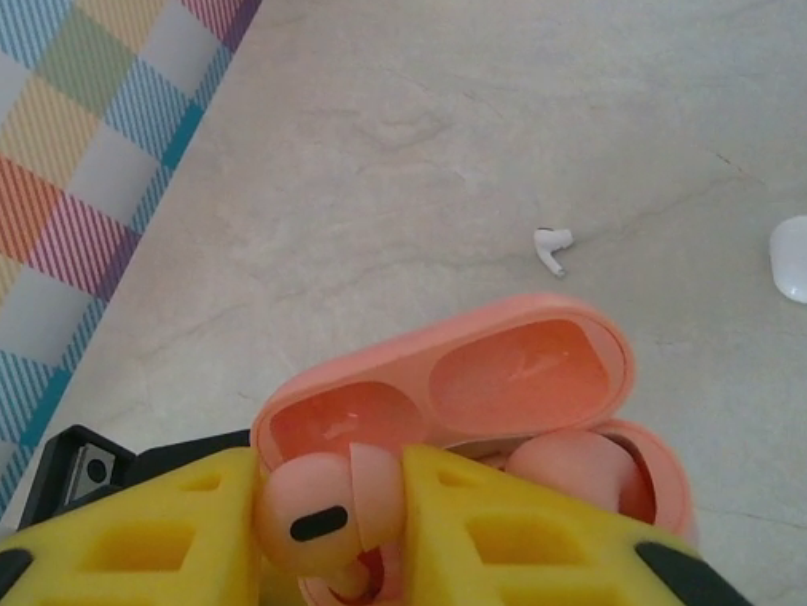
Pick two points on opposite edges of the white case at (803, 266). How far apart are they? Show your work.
Physical span: about 4.4 cm
Endpoints: (803, 216), (803, 303)
Span in pixels = 303 - 216 = 87 px
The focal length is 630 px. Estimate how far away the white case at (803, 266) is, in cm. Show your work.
Distance = focal length * physical span / span in pixels = 630 * 4.4 / 87 = 31.9 cm
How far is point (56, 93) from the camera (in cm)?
64.5
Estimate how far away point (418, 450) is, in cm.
8.7
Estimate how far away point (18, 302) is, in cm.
64.3
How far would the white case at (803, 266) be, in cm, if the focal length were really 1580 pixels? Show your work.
Distance = focal length * physical span / span in pixels = 1580 * 4.4 / 87 = 79.9 cm
